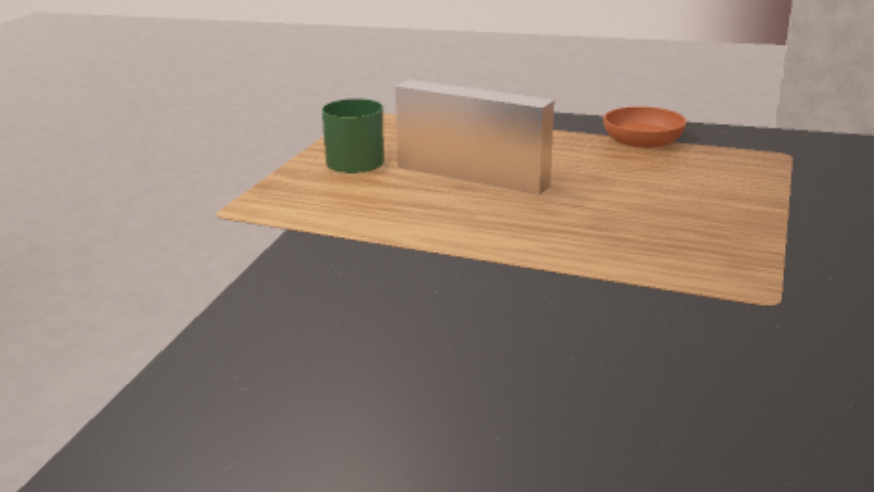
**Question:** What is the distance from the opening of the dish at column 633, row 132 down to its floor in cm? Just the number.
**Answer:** 2.2

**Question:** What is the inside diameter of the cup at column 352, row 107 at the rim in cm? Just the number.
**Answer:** 7.5

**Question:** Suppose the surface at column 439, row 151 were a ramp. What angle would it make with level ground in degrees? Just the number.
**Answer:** 90

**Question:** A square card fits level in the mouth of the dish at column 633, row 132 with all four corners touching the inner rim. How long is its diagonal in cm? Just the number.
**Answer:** 10.1

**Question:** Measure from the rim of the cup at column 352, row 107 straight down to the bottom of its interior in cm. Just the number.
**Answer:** 6.5

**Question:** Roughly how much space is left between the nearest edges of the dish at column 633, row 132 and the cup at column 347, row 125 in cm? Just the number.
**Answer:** 29.9

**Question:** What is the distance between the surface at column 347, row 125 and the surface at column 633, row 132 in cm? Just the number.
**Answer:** 37.2

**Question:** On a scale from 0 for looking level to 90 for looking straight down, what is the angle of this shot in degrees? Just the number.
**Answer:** 26

